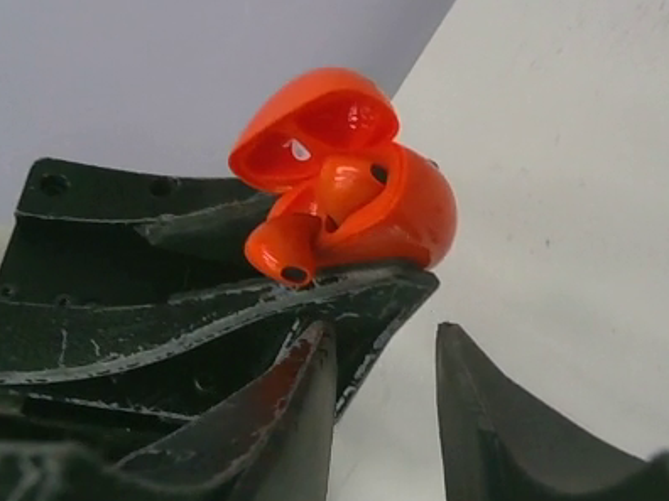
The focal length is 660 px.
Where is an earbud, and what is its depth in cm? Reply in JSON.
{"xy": [279, 247], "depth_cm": 14.7}
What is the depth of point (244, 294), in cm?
16.0
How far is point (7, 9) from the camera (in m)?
0.564
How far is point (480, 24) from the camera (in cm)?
64.5
